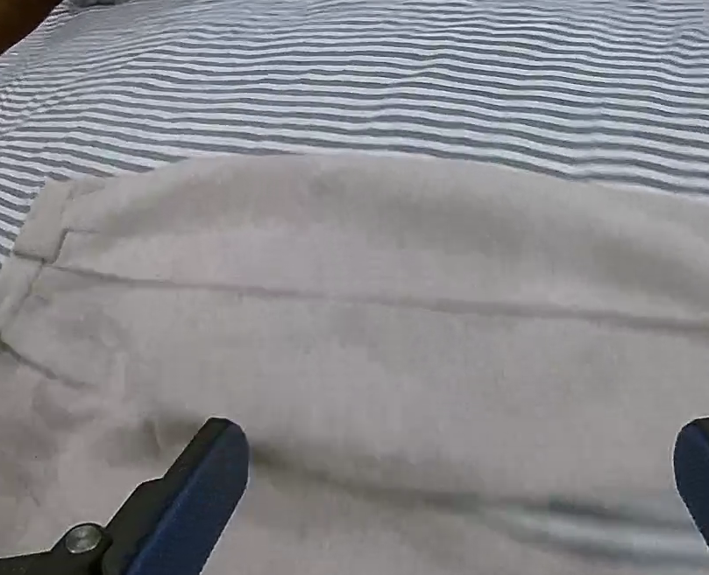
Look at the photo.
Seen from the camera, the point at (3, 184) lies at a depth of 57 centimeters.
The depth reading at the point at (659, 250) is 28 centimeters.
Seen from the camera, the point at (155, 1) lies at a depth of 84 centimeters.
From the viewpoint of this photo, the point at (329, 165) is 38 centimeters away.
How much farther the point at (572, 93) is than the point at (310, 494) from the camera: 13 centimeters.
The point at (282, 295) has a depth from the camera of 34 centimeters.
